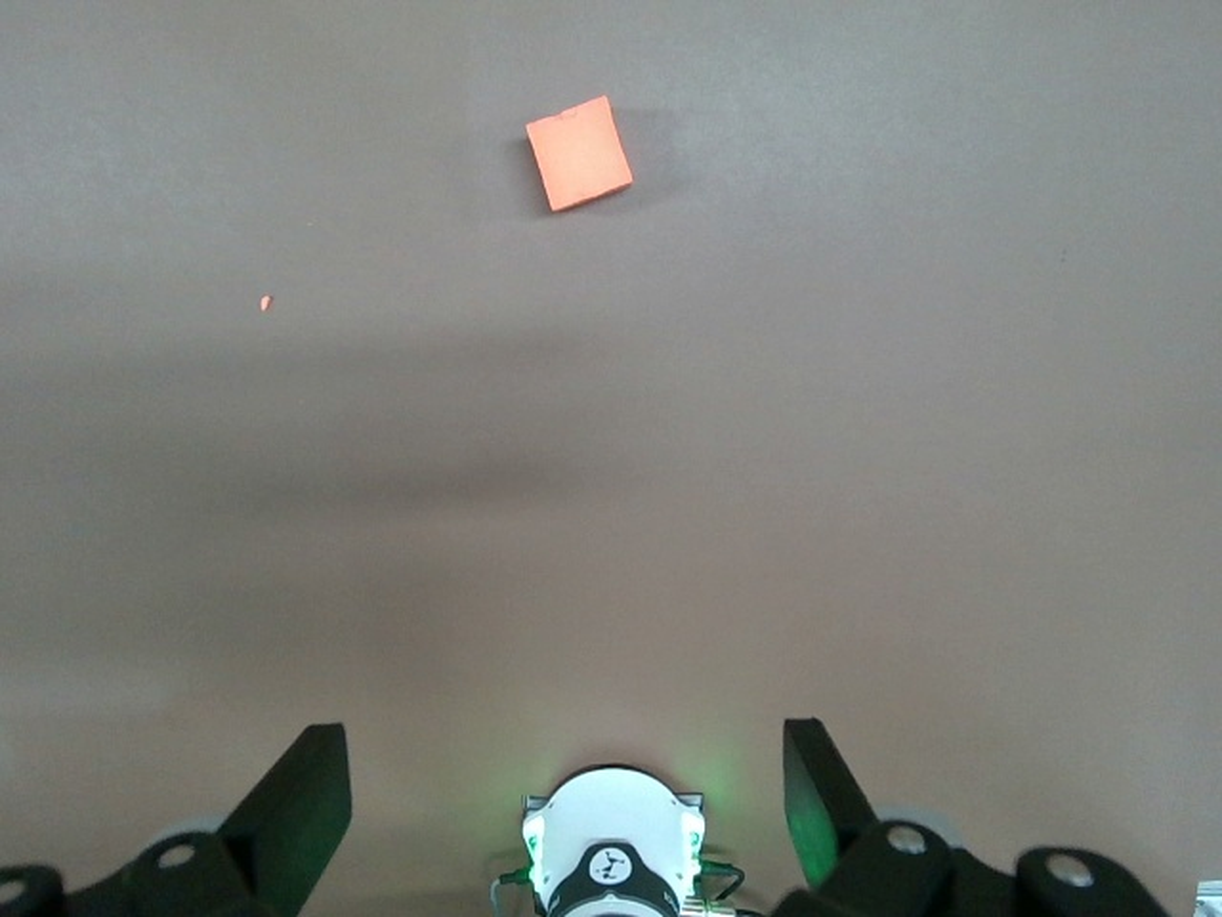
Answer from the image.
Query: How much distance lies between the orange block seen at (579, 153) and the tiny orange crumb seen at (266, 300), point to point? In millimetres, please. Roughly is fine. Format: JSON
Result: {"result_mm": 287}
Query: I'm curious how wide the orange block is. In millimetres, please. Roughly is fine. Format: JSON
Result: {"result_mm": 62}
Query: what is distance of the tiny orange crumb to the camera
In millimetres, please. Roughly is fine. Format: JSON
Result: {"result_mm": 606}
